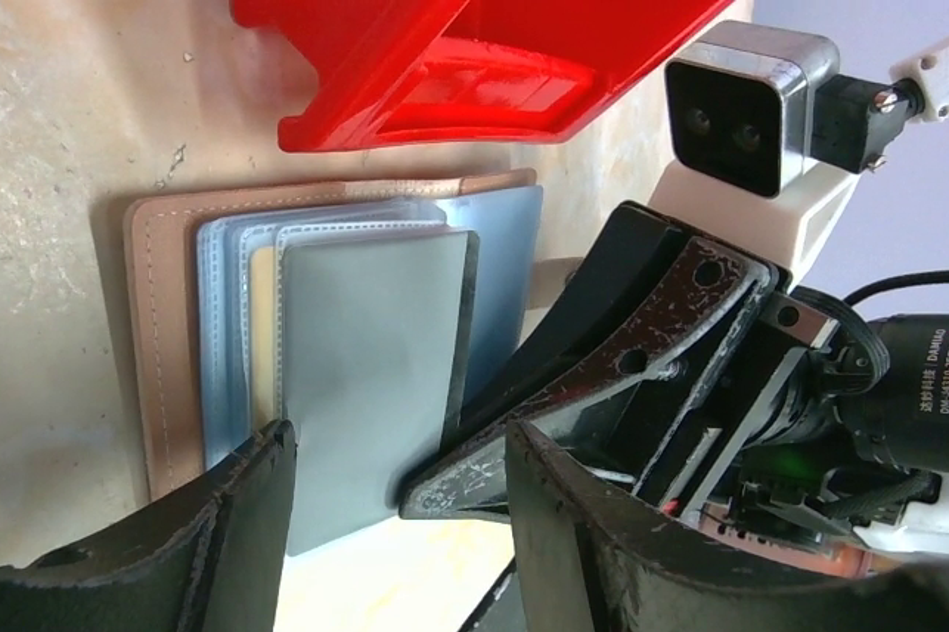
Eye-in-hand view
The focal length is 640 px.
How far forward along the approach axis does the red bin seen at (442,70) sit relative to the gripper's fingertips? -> approx. 3.9 centimetres
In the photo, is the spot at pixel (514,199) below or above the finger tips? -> above
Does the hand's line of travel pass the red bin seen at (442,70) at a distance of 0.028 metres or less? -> no
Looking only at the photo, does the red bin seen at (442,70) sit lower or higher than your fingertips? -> higher
